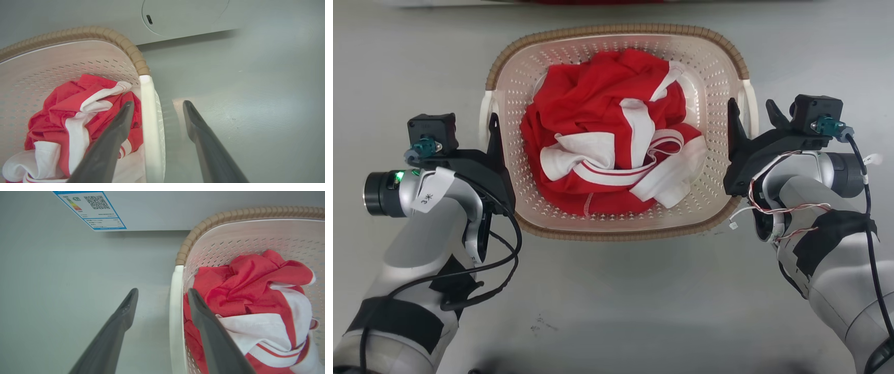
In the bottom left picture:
The point at [49, 365] farther than the energy label at [93, 209] by, in cm? 5.7 cm.
The point at [267, 238] farther than the point at [183, 264] by, in cm? 4.6 cm.
The point at [52, 289] farther than the point at [256, 312] by, in cm? 12.2 cm.
